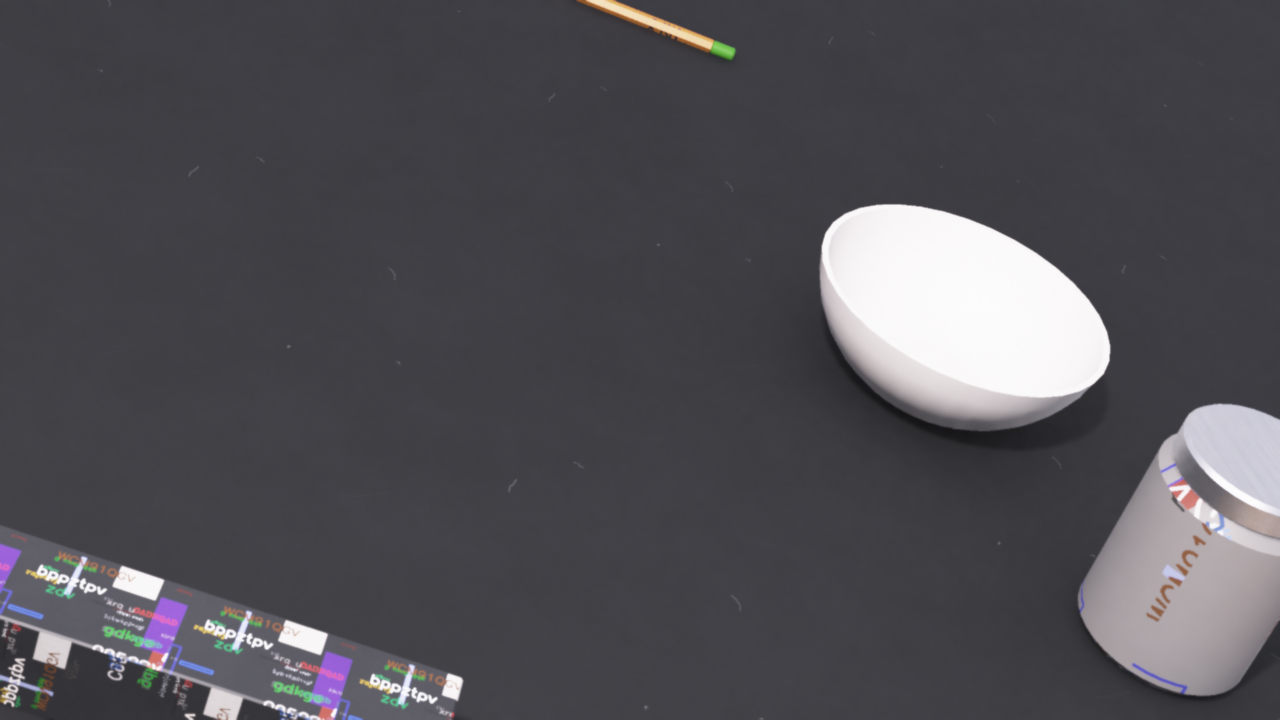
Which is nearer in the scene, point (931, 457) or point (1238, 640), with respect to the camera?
point (1238, 640)

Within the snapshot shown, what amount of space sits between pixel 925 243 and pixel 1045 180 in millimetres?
212

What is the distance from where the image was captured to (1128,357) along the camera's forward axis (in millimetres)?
1328

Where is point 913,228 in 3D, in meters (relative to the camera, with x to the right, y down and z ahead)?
(0.141, -0.068, 1.271)

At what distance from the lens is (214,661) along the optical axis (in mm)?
871

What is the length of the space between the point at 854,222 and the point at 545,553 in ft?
0.96

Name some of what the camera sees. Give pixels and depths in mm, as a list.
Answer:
- jar (1194, 557): 1061 mm

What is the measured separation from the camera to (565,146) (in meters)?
1.31

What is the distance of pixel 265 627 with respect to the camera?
89.3cm

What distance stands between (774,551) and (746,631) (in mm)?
60

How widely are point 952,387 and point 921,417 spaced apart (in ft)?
0.14

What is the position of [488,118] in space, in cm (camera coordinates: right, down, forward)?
(-8.0, -12.8, 130.9)

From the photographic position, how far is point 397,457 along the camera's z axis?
105.9 centimetres

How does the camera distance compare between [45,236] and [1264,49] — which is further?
[1264,49]

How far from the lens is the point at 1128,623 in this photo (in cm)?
109.1

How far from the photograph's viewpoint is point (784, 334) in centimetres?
123.6

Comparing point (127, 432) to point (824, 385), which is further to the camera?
point (824, 385)

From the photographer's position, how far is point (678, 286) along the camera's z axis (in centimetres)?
123.9
